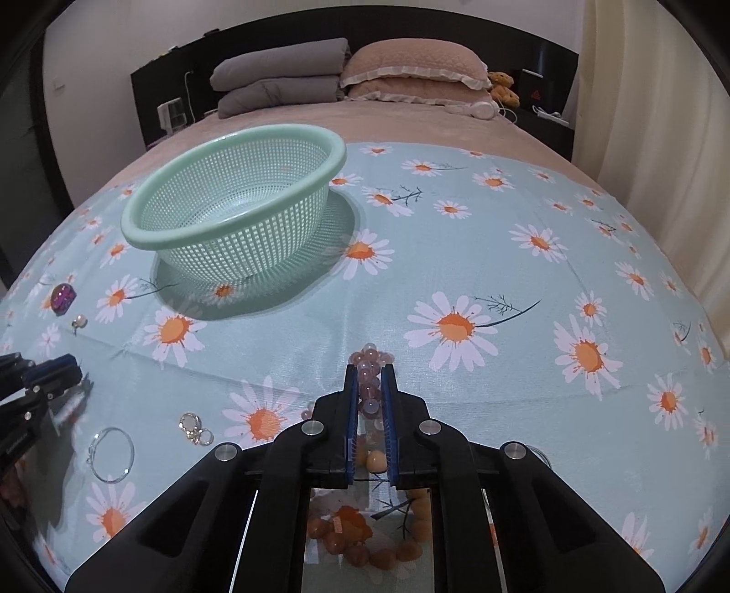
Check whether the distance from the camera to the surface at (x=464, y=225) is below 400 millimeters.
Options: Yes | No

Yes

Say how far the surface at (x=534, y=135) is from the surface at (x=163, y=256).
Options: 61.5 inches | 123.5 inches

61.5 inches

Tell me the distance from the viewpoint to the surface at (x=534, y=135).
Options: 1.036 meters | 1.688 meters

1.036 meters

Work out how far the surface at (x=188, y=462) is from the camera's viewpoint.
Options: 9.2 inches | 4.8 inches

4.8 inches

